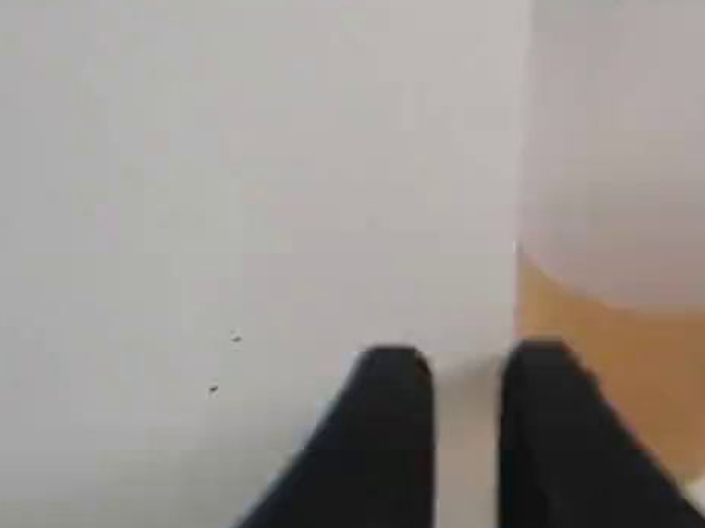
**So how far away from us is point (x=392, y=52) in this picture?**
22.8 inches

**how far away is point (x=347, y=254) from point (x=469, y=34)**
6.6 inches

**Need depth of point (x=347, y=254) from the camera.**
18.3 inches

